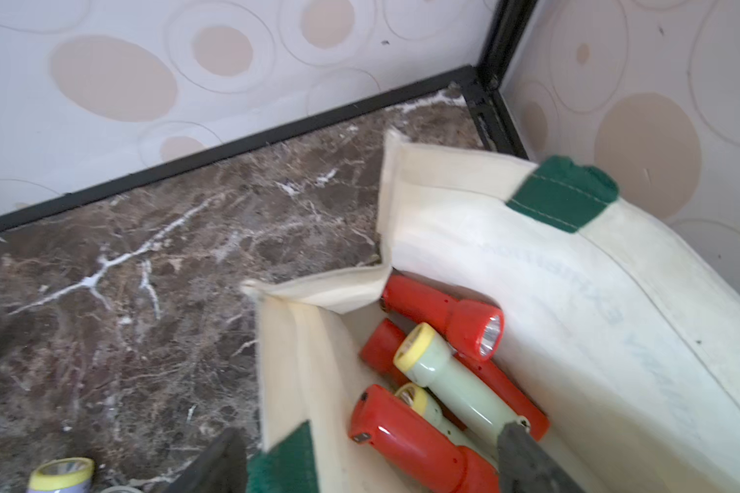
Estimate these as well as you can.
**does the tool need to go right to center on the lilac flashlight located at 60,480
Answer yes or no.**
no

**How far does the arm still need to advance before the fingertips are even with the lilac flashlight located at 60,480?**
0.123 m ahead.

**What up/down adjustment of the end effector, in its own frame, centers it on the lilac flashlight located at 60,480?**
Shift 0.224 m down.

